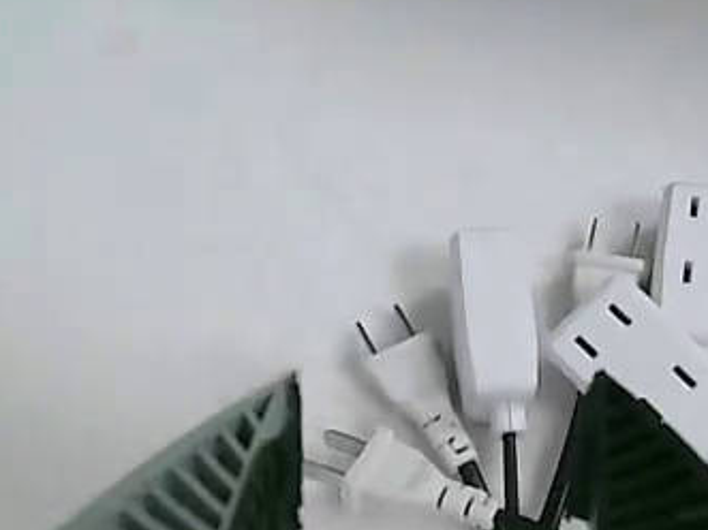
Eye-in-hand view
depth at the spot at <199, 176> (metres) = 0.311
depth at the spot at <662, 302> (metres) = 0.256
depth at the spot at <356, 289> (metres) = 0.286
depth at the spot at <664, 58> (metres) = 0.315
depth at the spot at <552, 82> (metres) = 0.316
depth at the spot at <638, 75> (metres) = 0.313
